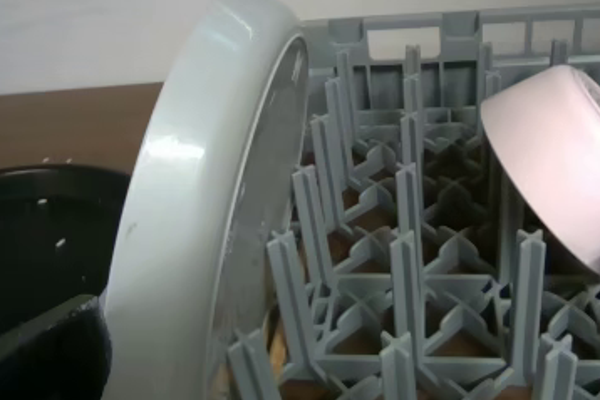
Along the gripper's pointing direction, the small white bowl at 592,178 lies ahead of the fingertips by 0.151 m.
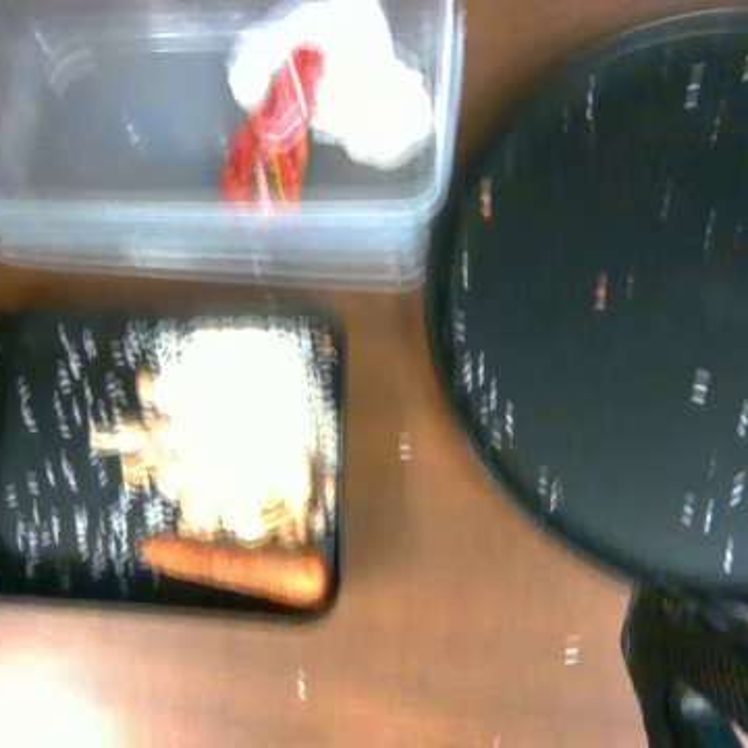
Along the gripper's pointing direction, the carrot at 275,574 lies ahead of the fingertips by 0.235 m.
